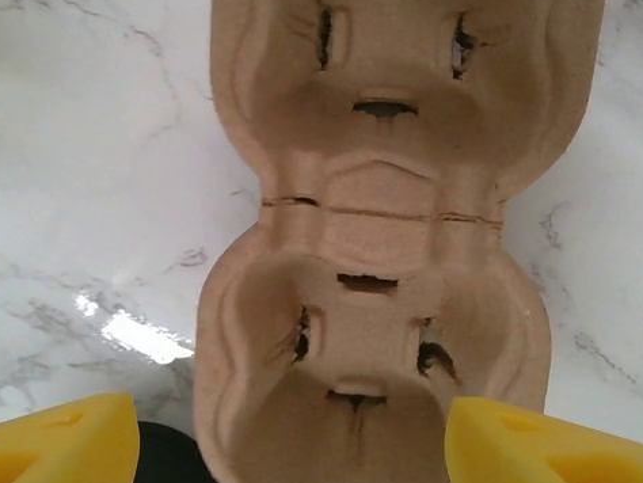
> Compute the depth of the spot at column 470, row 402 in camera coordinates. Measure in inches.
3.5in
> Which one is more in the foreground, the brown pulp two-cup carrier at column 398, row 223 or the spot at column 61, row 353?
the brown pulp two-cup carrier at column 398, row 223
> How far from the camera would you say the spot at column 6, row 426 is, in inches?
3.0in
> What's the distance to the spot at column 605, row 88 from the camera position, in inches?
8.2in
